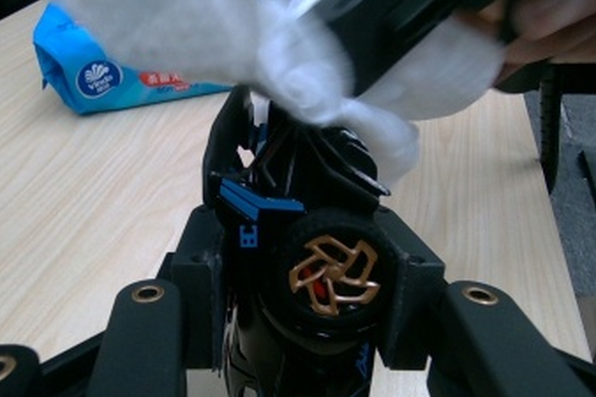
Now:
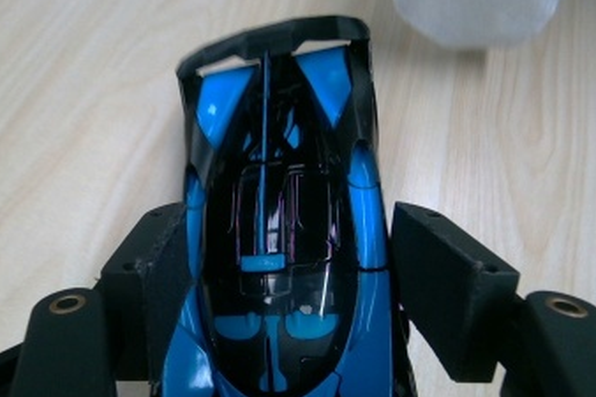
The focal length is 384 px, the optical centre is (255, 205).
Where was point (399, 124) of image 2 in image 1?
hidden
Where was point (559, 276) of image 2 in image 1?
hidden
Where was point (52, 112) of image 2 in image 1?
[102, 231]
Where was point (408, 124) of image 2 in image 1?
hidden
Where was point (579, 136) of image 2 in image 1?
[471, 245]
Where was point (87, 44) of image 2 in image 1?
[129, 185]
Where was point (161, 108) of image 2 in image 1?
[177, 228]
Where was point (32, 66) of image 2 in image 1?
[90, 200]
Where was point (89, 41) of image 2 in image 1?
[130, 183]
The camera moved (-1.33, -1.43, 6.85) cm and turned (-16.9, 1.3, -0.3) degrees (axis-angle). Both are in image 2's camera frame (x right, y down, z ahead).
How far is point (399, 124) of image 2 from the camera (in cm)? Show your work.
Same point in image 1: hidden, so can't triangulate
Depth by eye ~ 16.6 cm
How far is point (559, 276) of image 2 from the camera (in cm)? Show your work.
Same point in image 1: hidden, so can't triangulate
Depth by eye ~ 13.7 cm
